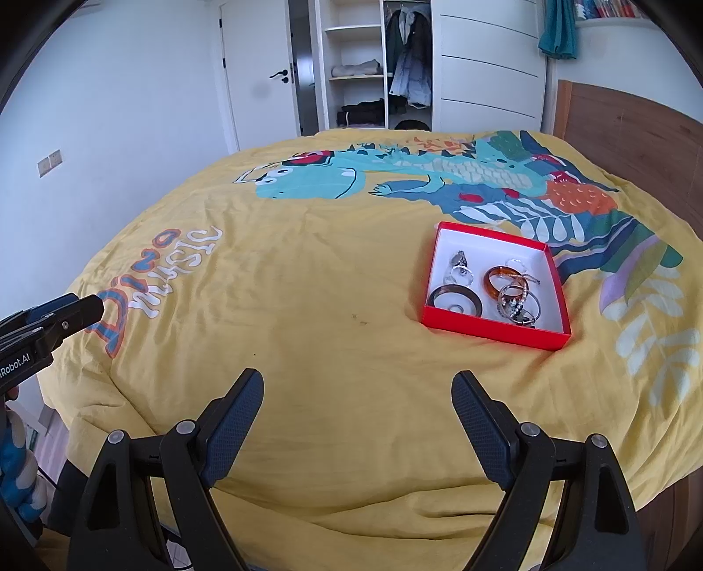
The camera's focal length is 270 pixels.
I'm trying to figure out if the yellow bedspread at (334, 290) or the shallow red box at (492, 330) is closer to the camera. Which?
the shallow red box

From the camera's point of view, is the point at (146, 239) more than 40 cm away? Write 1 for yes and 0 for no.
1

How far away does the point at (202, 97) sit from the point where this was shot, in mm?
roughly 1561 mm

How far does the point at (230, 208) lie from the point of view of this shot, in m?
roughly 0.620 m

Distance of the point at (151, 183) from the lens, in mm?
roughly 1384 mm

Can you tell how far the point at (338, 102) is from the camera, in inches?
roughly 60.0 in

